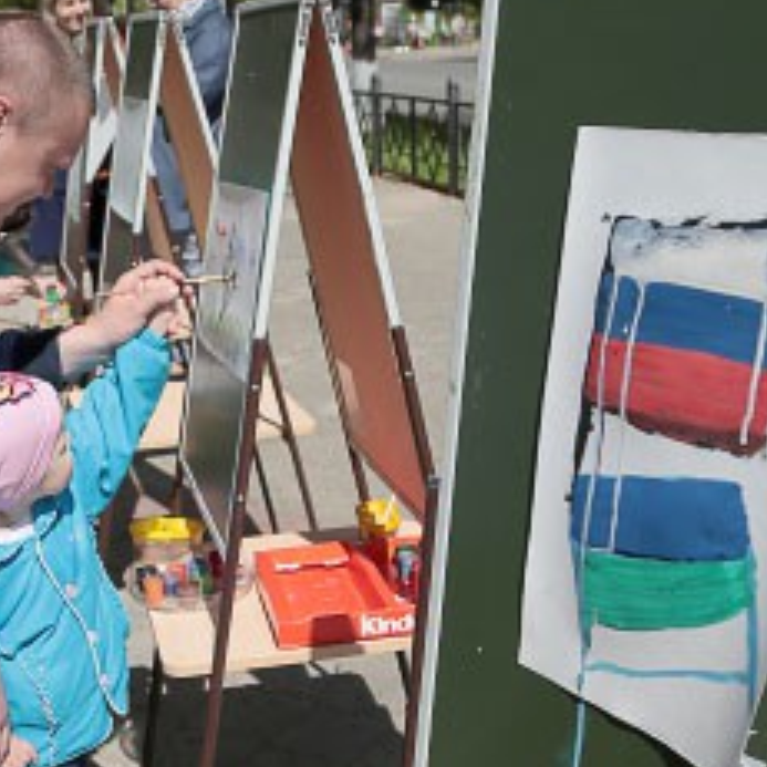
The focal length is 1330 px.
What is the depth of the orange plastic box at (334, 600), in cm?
289.8
